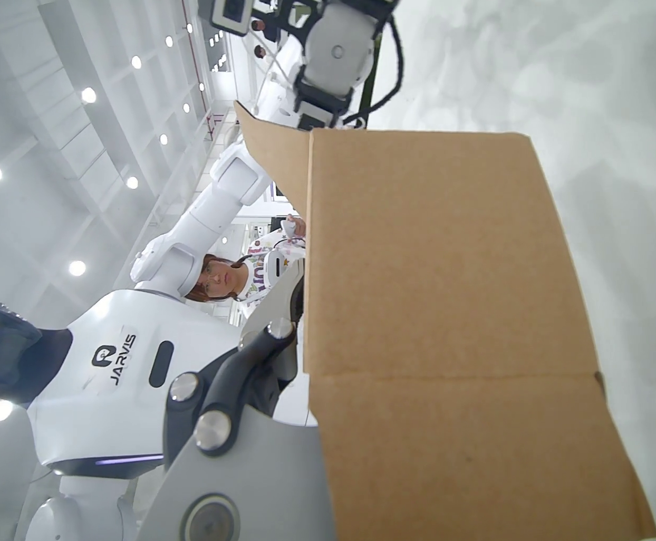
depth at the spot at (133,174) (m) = 4.628
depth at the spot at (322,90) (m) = 0.189
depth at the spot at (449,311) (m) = 0.064
